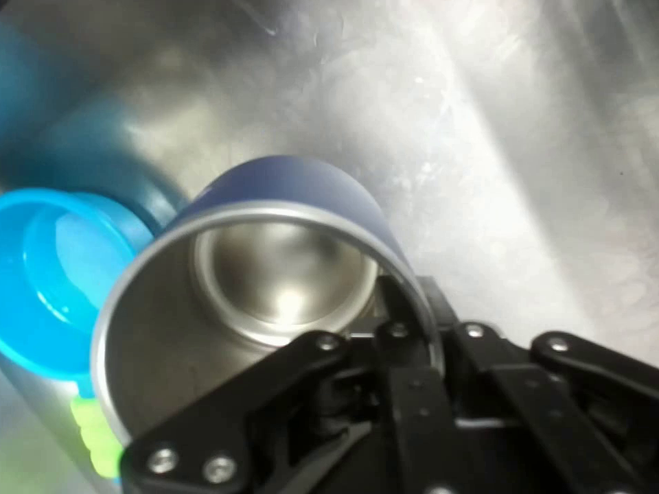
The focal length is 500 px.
Compute the depth of the metal sink at pixel [491, 172] in camera coordinates. In centimetres, please. Format: JSON
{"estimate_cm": 26.1}
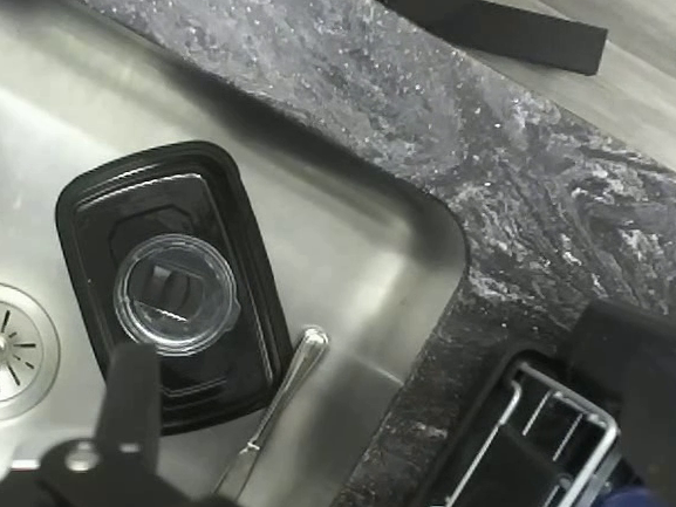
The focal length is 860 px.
Compute the depth of the surface at [648, 283] in camera coordinates. In centimetres, please. Format: JSON
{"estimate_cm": 57.7}
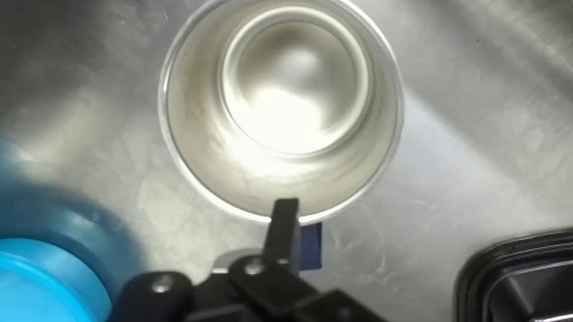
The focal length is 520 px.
Compute the depth of the mug at pixel [281, 83] in camera coordinates. In centimetres, please. Format: JSON
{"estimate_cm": 27.2}
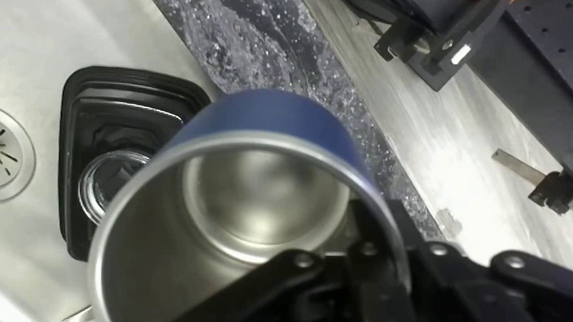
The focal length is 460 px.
Compute the depth of the surface at [146, 108] in camera coordinates. In centimetres, please. Format: JSON
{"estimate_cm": 44.5}
